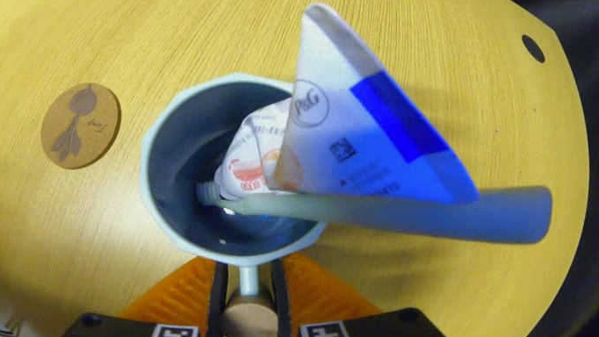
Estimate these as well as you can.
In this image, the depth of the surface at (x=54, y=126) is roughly 17.6cm.
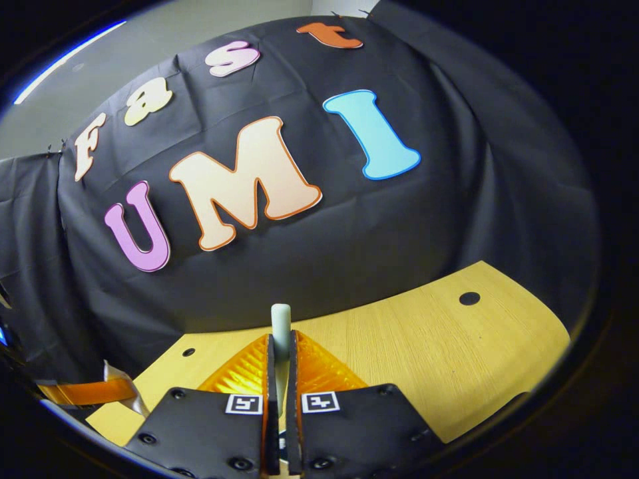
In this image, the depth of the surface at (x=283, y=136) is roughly 51.5cm.
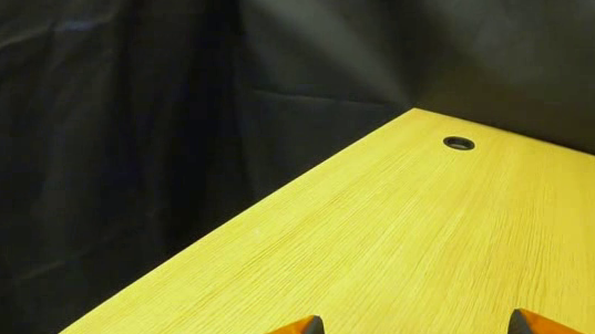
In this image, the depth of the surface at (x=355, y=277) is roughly 30.0cm.
